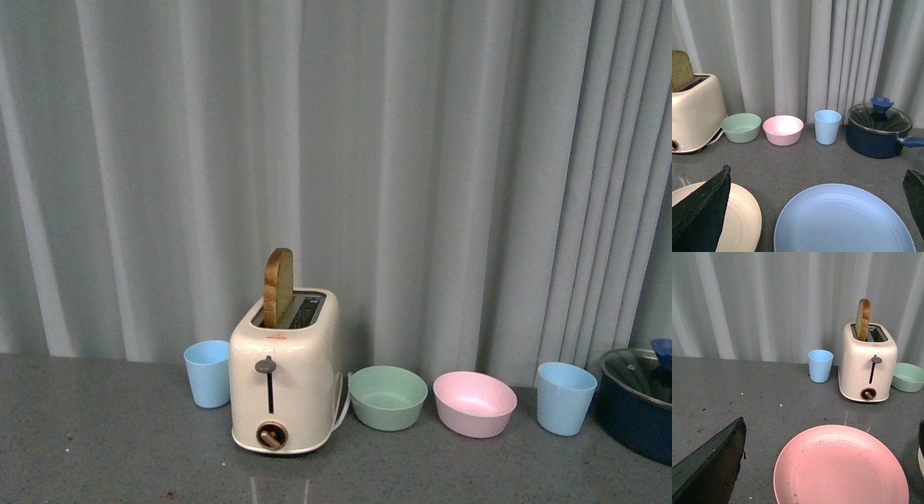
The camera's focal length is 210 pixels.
**How far left or right should I steer the arm to line up with the pink plate at column 840, row 468?
A: 1.8 inches to the left
B: 1.8 inches to the right**
B

**In this camera frame, is the pink plate at column 840, row 468 above or below where the gripper is pointing, i.e. should it move up or down?
A: down
B: up**
A

**How much farther forward along the gripper's pointing direction is the pink plate at column 840, row 468 than the fingertips?
A: 7.3 inches
B: 4.4 inches**
A

